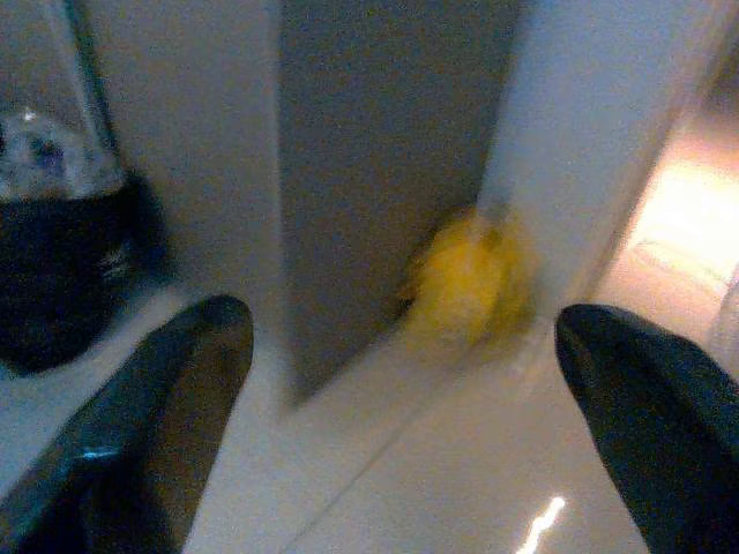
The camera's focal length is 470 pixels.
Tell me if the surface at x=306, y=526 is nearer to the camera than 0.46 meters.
no
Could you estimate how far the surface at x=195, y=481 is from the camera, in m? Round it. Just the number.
0.08
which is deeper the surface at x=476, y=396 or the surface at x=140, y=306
surface at x=140, y=306
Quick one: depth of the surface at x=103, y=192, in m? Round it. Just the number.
0.93
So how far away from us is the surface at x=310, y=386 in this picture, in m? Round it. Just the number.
0.87
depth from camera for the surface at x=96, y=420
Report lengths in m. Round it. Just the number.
0.06
